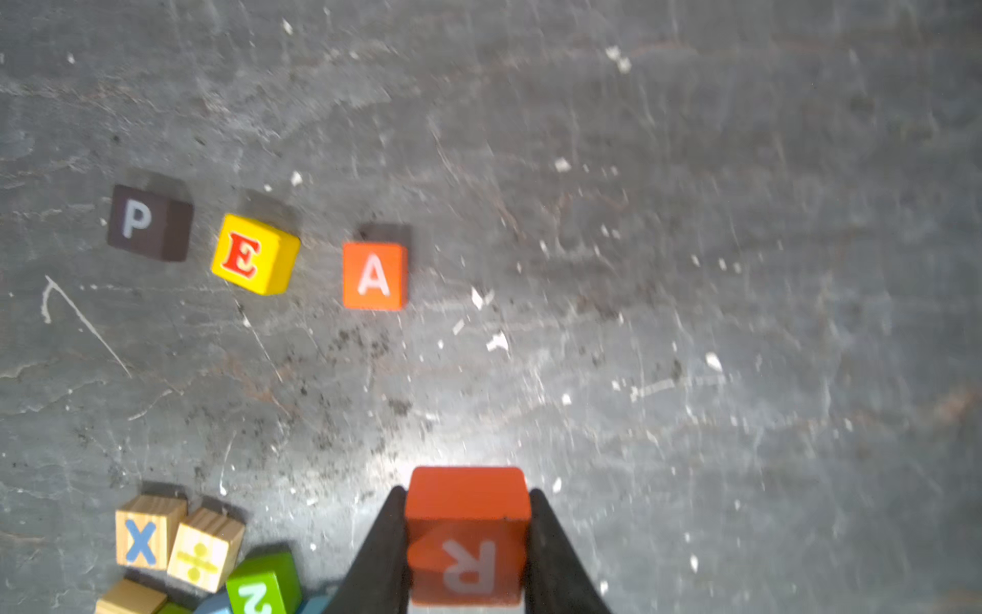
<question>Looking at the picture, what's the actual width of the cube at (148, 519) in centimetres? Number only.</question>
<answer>3.2</answer>
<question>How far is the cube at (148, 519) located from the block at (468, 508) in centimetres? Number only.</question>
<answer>21.6</answer>
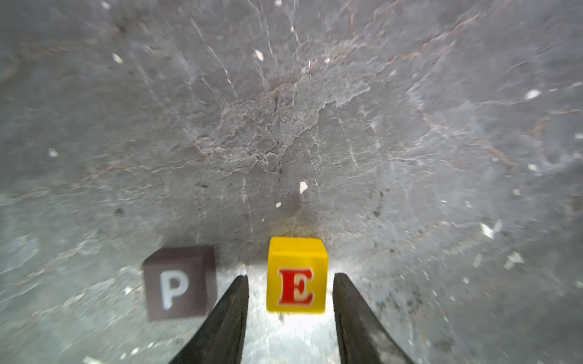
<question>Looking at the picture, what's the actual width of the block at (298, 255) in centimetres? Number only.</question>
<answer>2.9</answer>
